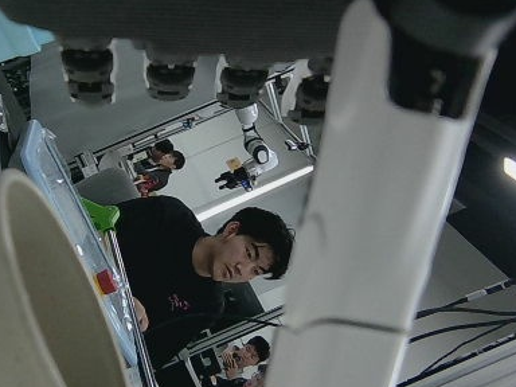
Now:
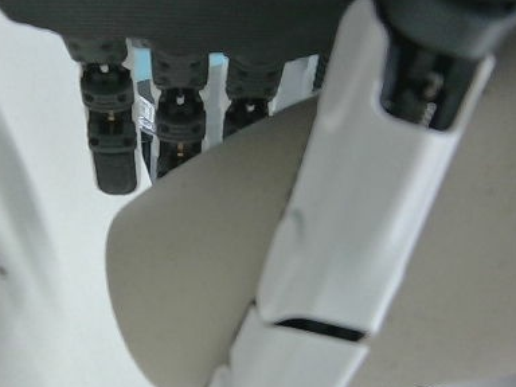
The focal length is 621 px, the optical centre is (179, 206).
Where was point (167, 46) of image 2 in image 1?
on the gripper
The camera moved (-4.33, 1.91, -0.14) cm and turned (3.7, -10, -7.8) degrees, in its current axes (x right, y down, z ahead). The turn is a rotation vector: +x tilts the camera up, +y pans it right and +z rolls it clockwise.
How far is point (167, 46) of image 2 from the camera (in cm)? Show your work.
Match in image 1: it moves with the camera, so can't triangulate
Depth by eye ≈ 9.8 cm
